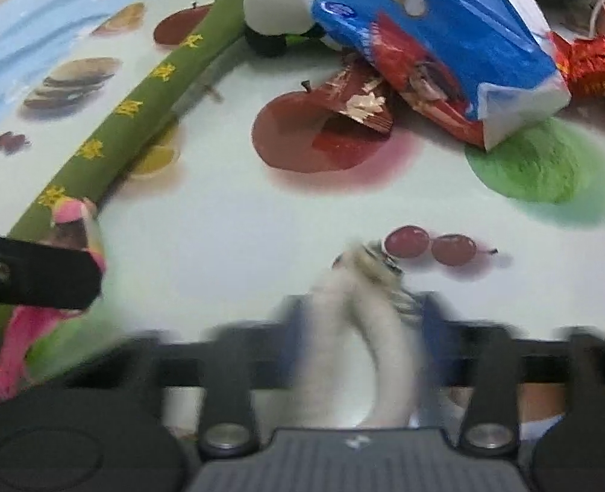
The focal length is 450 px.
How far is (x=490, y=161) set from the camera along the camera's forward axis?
222 mm

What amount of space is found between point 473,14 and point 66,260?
0.707ft

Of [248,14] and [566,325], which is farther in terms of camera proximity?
[248,14]

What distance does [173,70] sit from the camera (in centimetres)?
26.6

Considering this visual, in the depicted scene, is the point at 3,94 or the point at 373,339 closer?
the point at 373,339

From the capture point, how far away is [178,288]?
196 mm

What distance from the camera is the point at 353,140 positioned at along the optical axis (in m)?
0.246

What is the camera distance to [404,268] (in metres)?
0.186

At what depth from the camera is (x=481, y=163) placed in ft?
0.726

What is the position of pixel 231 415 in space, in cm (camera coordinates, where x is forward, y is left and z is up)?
(6.6, 1.2, -2.6)

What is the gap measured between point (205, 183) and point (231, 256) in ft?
0.182

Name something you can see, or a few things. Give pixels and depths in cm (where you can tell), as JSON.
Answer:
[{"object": "white fluffy ring", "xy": [352, 321]}, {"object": "bird", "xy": [70, 219], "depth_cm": 14.1}]

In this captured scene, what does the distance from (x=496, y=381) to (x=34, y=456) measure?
75mm

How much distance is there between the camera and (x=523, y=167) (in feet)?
0.710

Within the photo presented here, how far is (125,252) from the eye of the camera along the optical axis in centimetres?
21.3

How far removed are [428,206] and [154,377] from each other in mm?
163

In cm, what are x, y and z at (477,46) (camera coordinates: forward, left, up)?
(20.3, -9.0, 10.3)

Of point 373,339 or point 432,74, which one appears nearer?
point 373,339
